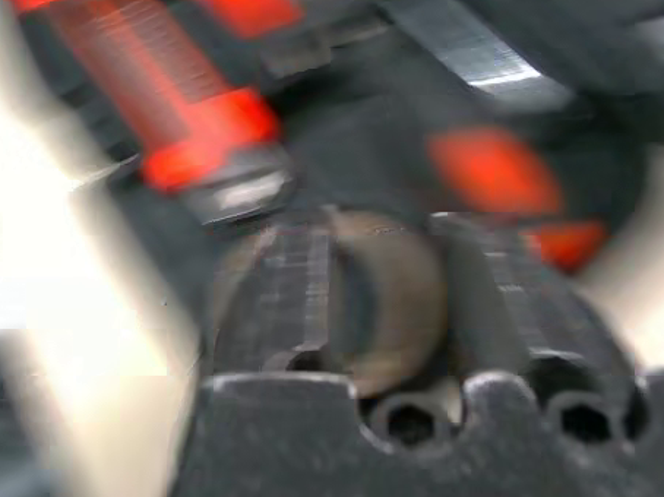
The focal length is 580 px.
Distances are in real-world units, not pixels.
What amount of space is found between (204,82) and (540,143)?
3.86 inches

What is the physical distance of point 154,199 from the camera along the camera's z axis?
15.9 cm

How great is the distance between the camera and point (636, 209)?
0.480 ft

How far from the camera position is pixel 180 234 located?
15.5cm

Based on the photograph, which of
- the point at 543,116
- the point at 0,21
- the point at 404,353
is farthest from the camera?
the point at 0,21

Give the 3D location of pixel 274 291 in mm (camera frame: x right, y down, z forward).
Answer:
(-7, 5, 76)

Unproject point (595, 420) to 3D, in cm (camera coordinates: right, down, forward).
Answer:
(2.7, 1.7, 5.9)

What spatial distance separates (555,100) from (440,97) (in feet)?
0.10

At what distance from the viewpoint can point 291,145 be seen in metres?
0.16

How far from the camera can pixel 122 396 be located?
159mm

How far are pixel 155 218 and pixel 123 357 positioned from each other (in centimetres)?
3.9

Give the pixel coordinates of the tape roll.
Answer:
(338, 300)

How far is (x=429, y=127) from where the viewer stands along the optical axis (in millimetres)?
154

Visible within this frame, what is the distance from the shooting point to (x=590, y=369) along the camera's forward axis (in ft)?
0.22

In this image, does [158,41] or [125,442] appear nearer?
[125,442]

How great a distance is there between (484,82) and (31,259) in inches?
5.59

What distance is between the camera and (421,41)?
165 millimetres

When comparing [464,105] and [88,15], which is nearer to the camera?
[464,105]
